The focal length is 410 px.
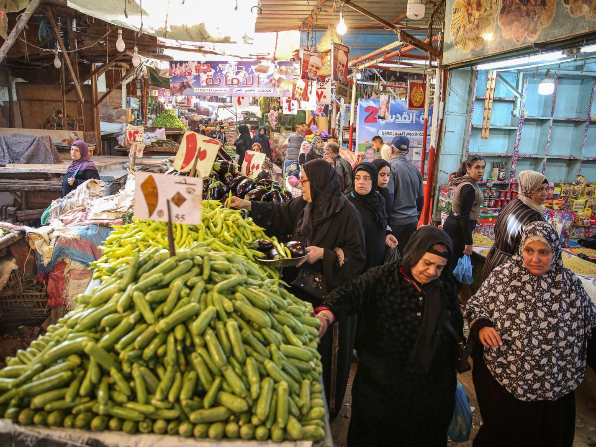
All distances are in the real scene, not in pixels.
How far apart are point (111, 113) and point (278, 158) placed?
24.1 ft

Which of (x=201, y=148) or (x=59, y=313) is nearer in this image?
(x=201, y=148)

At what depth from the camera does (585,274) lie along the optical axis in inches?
192

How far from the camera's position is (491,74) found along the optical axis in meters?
7.20

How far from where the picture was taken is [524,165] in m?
8.20

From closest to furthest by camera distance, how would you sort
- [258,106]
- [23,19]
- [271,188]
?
[271,188]
[23,19]
[258,106]

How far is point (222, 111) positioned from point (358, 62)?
2680cm

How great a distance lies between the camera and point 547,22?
4.42m

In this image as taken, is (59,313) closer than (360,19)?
Yes

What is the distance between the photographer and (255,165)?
4.29 meters

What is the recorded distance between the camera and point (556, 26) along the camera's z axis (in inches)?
169

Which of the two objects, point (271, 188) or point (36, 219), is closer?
point (271, 188)

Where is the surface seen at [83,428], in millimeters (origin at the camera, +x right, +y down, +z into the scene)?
(-757, 724, 1450)

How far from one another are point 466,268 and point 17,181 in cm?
833

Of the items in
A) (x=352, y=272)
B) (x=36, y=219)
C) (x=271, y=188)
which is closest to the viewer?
(x=352, y=272)

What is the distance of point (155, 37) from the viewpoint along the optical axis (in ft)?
35.1

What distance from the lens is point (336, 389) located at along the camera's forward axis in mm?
3439

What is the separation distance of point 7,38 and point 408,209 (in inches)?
239

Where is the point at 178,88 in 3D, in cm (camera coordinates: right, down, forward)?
(-353, -400, 1209)

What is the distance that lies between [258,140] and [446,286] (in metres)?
11.6

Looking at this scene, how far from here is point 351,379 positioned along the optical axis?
14.4ft

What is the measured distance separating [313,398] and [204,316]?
1.82 ft

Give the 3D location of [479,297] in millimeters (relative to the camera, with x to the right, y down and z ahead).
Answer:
(1254, 513, 2778)
